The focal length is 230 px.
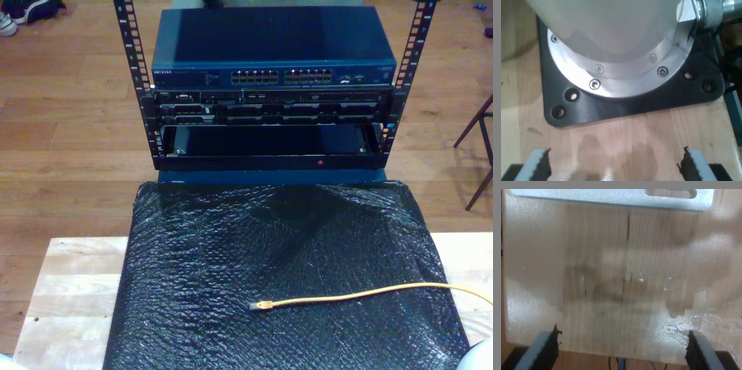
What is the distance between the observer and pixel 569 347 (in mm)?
183

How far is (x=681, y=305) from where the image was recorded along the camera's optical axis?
169mm

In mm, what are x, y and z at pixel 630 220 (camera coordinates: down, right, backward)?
(-40, 4, -157)

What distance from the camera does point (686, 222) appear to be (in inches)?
6.09

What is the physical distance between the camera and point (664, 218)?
0.155m

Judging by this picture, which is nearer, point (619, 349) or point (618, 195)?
point (618, 195)

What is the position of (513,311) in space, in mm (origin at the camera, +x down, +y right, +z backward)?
(25, -85, -177)

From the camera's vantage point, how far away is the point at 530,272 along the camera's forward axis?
170 millimetres

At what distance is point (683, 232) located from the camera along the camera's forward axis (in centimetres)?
15.6

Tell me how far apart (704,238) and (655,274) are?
0.040m

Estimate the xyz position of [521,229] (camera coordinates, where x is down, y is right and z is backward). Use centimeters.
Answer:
(-3.5, -7.2, -16.3)

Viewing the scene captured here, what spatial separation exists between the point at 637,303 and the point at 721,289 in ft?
0.198

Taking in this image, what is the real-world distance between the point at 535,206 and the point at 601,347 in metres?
0.114

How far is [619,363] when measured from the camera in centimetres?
18.7

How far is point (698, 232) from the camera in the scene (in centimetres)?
15.6

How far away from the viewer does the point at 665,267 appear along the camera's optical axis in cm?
16.3

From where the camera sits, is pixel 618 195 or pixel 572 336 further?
pixel 572 336

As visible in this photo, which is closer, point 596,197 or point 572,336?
point 596,197

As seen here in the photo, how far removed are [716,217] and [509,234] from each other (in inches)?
5.63

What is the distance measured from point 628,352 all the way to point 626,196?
0.116 m

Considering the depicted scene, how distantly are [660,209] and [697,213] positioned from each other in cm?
2.5
